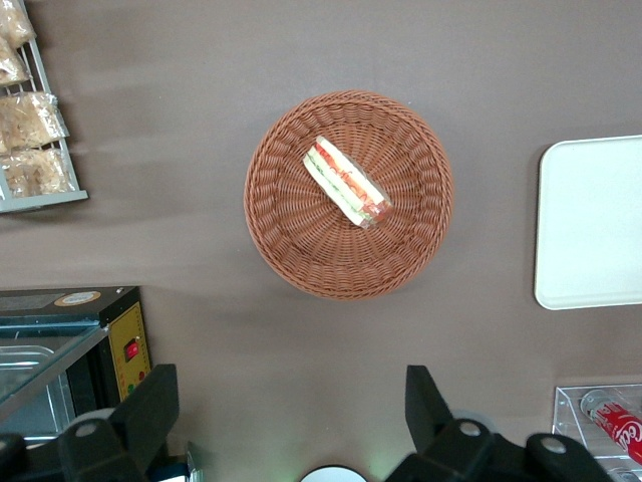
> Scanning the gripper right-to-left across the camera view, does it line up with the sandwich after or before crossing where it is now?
before
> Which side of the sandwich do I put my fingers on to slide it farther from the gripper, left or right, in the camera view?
left
